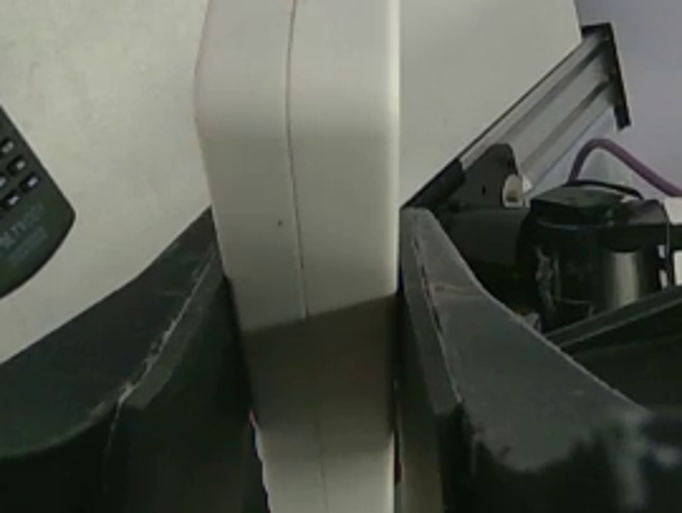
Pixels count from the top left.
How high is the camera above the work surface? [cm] 33.0 centimeters
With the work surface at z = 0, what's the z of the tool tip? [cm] 23.6 centimeters
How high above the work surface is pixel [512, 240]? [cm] 6.6 centimeters
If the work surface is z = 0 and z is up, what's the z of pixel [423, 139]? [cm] 0.0 centimeters
